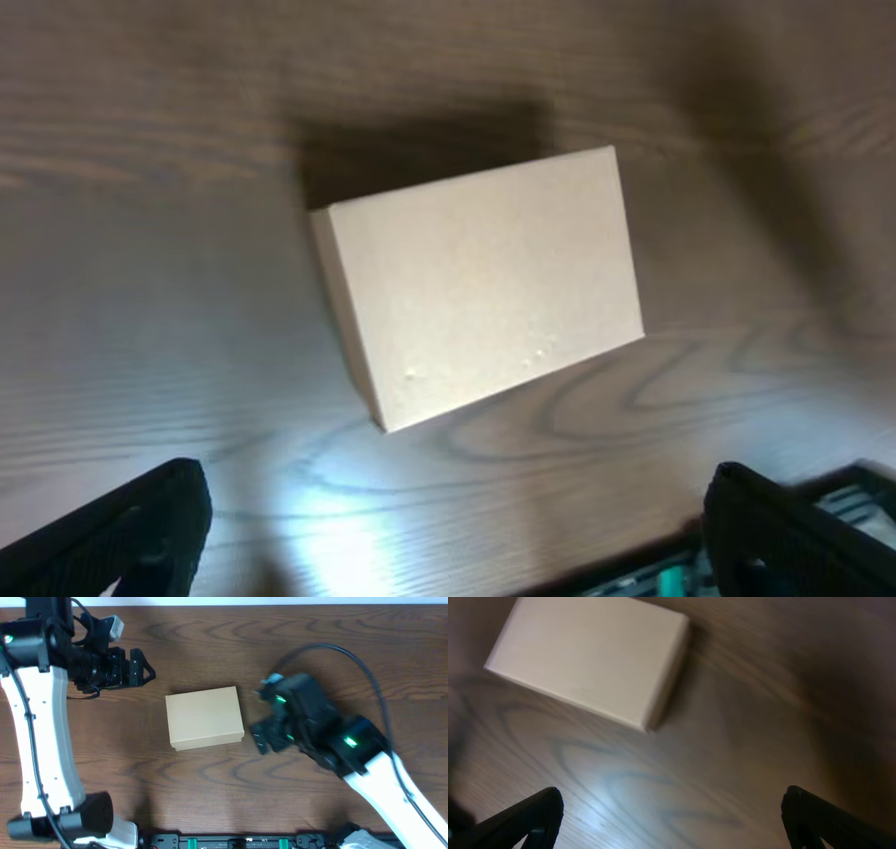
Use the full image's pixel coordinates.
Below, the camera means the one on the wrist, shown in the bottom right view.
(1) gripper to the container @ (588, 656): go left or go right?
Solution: The container @ (588, 656)? left.
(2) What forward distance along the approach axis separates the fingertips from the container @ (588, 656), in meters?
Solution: Around 0.185 m forward.
